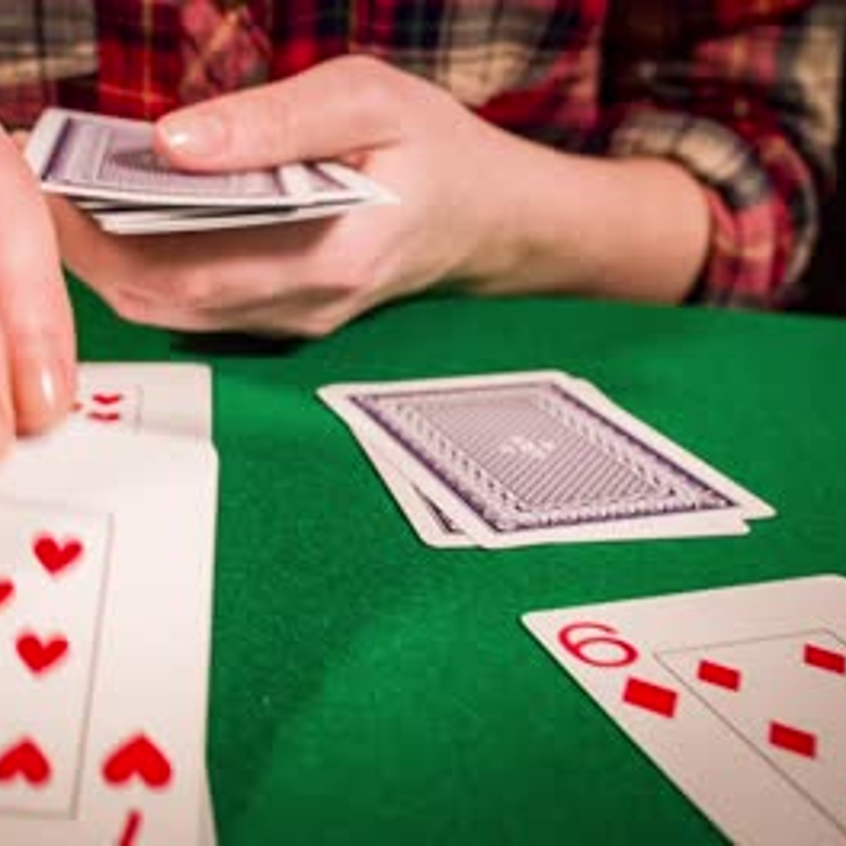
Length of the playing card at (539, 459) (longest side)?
9.3 centimetres.

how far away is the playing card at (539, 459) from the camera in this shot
It's 25.3 centimetres away.

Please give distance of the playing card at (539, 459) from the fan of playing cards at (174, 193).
9.1 centimetres or so.

